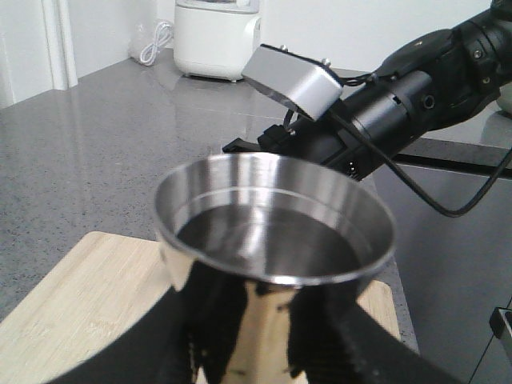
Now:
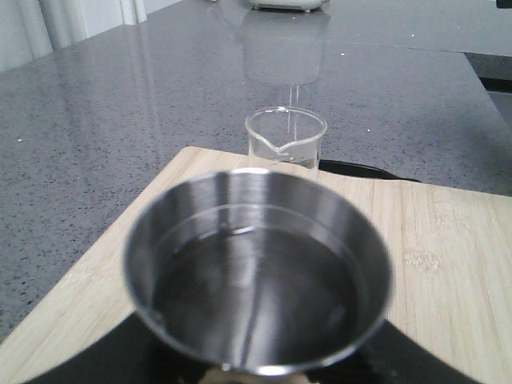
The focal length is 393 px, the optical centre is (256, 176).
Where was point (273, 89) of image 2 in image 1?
hidden
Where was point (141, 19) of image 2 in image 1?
[72, 84]
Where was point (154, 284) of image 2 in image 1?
on the gripper
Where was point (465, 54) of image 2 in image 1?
hidden
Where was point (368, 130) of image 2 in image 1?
hidden
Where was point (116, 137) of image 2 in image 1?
[27, 217]
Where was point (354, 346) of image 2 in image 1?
on the gripper
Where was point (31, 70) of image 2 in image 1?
out of view
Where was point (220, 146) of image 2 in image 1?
[127, 227]
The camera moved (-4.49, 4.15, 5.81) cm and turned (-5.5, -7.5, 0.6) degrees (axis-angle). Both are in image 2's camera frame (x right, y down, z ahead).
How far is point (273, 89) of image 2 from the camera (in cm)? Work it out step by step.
Same point in image 1: hidden, so can't triangulate
Depth by eye: about 50.7 cm
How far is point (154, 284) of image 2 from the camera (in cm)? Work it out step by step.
Same point in image 1: it moves with the camera, so can't triangulate
Depth by eye: about 9.4 cm
